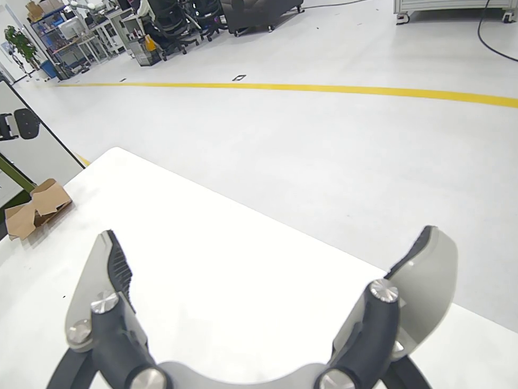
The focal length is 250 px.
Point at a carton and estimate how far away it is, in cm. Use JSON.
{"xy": [35, 209], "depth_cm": 56.7}
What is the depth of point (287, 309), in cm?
29.1
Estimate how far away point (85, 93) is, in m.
3.271
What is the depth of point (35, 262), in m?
0.501
